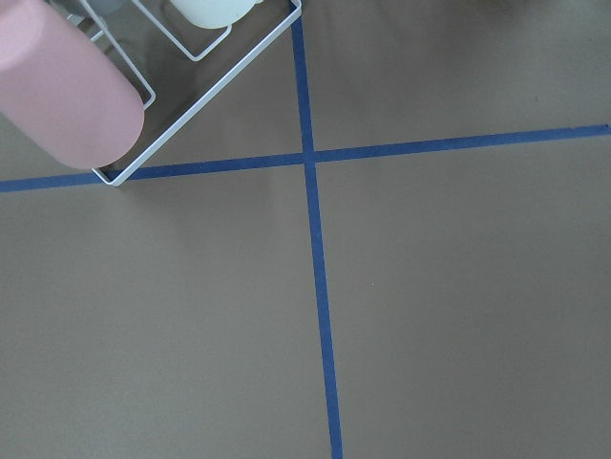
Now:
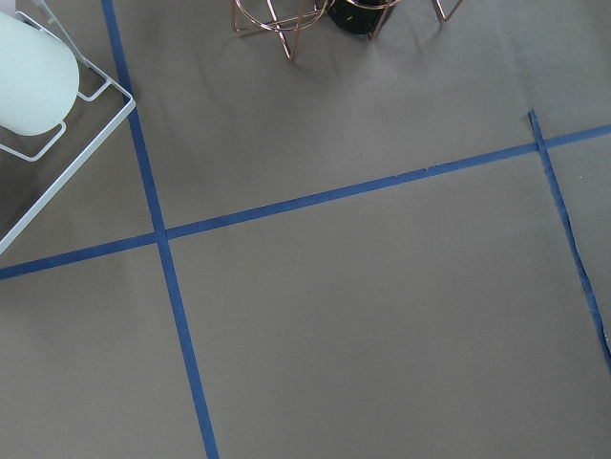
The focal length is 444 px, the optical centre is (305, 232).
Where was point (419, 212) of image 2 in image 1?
[591, 173]
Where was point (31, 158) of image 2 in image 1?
[194, 57]
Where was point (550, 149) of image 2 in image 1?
out of view
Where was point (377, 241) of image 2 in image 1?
[537, 198]
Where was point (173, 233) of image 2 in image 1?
[321, 157]
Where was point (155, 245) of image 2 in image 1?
[301, 166]
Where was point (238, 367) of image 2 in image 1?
[367, 304]
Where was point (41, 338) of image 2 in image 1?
[184, 240]
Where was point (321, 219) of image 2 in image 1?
[479, 164]
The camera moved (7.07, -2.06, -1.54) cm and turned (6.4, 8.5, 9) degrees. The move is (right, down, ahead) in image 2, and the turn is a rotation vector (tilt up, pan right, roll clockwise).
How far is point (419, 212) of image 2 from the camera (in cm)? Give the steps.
Match in image 1: (591, 173)
Lens distortion: small
Corrected for the turn = (591, 173) rotated by (-6.4, -8.5, -9) degrees = (495, 190)
Parallax in x = 495 − 419 = 76 px
Pixels from centre = 495 − 305 = 190 px
Depth = (focal length × move right − pixels from centre × move ahead) ÷ parallax = (444 × 7.07 − 190 × (-1.54)) ÷ 76 = (3139.08 − (-292.6)) ÷ 76 = 3431.68 ÷ 76 = 45.2 cm
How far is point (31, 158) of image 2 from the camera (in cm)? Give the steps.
Match in image 1: (194, 57)
Lens distortion: small
Corrected for the turn = (194, 57) rotated by (-6.4, -8.5, -9) degrees = (103, 129)
Parallax in x = 103 − 31 = 72 px
Pixels from centre = 103 − 305 = -202 px
Depth = (focal length × move right − pixels from centre × move ahead) ÷ parallax = (444 × 7.07 − (-202) × (-1.54)) ÷ 72 = (3139.08 − 311.08) ÷ 72 = 2828 ÷ 72 = 39.3 cm
